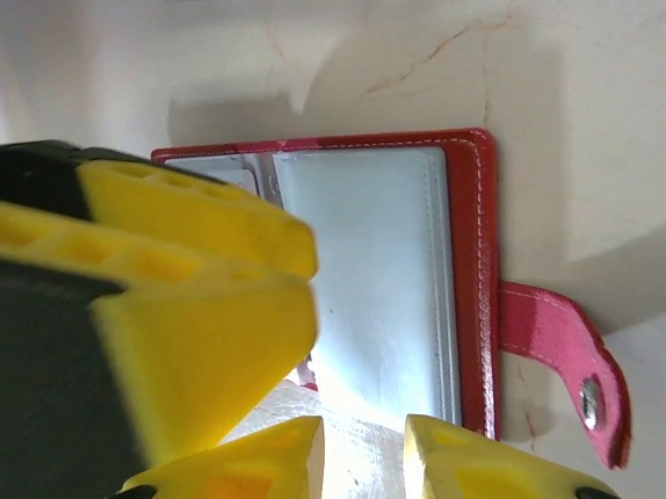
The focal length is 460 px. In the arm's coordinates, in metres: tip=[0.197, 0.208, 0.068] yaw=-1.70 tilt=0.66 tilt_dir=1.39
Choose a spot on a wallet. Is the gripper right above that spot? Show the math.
Wallet: pixel (419, 315)
Spot straight below the gripper: (472, 335)
Offset right in the picture ~ -0.015 m
Offset up in the picture ~ 0.002 m
Picture right, in the arm's axes = (cos(yaw), sin(yaw)) = (cos(-1.70), sin(-1.70)) = (-0.129, -0.992)
Picture up, in the arm's axes = (-sin(yaw), cos(yaw)) = (0.992, -0.129)
Move = offset right * picture right + offset up * picture up = -0.015 * (-0.129, -0.992) + 0.002 * (0.992, -0.129) = (0.004, 0.015) m
Goal = tip + move = (0.197, 0.208) + (0.004, 0.015) = (0.201, 0.223) m
Distance to move = sqrt(0.004**2 + 0.015**2) = 0.016 m
Lined up (within 0.02 m)? 0.016 < 0.02, so yes
